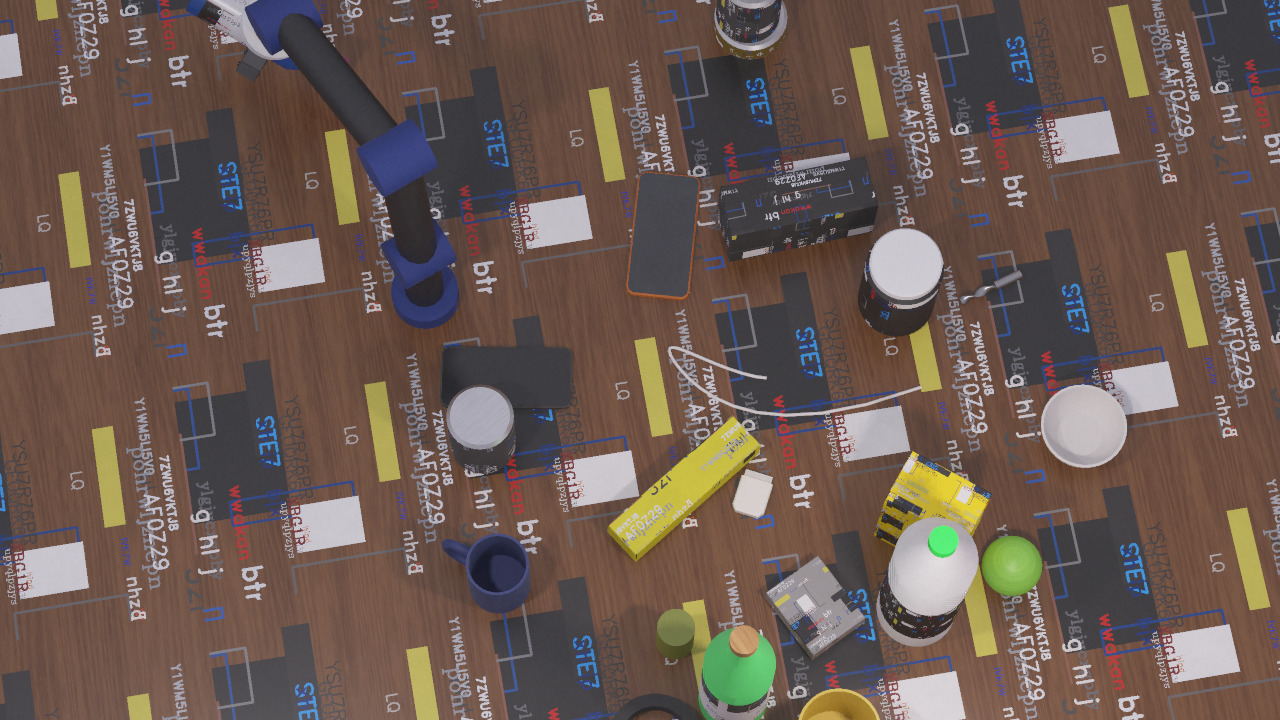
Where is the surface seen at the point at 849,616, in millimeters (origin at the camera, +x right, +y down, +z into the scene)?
(231, 283, 3628)

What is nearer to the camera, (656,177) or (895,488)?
(895,488)

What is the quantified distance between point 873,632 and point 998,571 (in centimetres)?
15.6

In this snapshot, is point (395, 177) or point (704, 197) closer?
point (395, 177)

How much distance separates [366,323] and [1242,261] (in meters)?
1.01

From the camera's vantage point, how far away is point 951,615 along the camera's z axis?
3.54m

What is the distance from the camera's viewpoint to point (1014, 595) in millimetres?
3632

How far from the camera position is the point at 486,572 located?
12.013ft

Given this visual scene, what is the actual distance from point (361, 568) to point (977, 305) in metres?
0.76

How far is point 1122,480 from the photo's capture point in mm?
3705

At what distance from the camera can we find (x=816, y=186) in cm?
370.9

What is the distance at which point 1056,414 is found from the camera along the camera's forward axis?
3715mm

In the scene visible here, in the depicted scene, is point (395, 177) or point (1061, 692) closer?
point (395, 177)

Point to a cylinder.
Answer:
[675, 634]

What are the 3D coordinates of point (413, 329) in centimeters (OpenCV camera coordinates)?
(-25.8, -3.5, 374.8)

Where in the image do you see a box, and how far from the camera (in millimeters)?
(683, 488), 3662 millimeters

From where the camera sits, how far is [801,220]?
3696 millimetres

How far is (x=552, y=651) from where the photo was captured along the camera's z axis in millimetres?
3640

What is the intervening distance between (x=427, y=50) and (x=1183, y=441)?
983 millimetres
